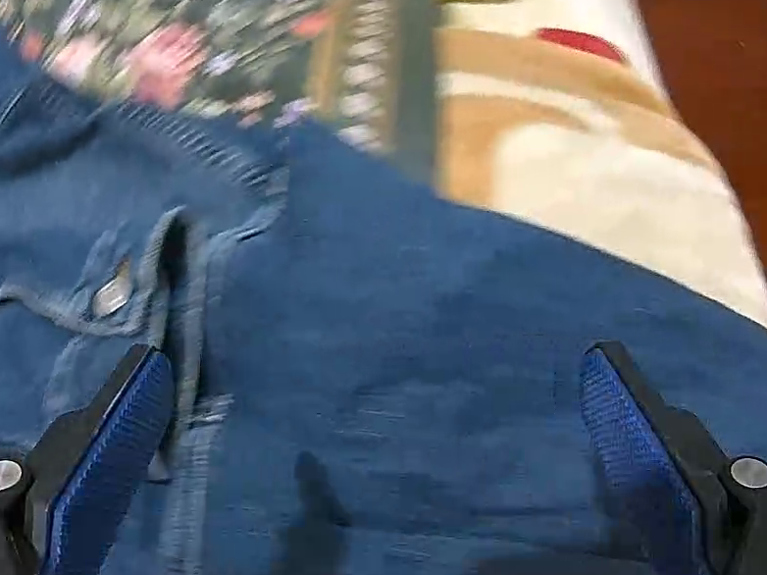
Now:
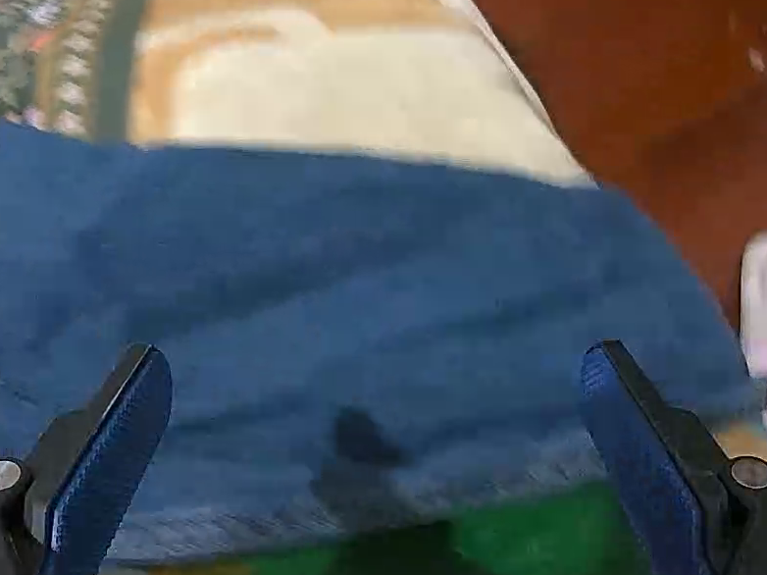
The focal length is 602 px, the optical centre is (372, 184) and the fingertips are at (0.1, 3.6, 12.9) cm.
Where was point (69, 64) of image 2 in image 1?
[361, 72]
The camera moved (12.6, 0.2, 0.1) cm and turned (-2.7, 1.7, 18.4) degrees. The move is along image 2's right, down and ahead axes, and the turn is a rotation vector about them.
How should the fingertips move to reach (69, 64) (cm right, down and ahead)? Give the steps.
Same point in image 1: (361, 72)
Lens distortion: too large to triangulate
Depth ~ 28.9 cm
Right of the camera ~ -16.3 cm
Down from the camera ~ -6.4 cm
From the fingertips = (right, down, depth) - fingertips = (-16.3, -6.4, 28.9) - (0.1, 3.6, 12.9) = (-16.4, -10.0, 16.0) cm
Between the fingers? no
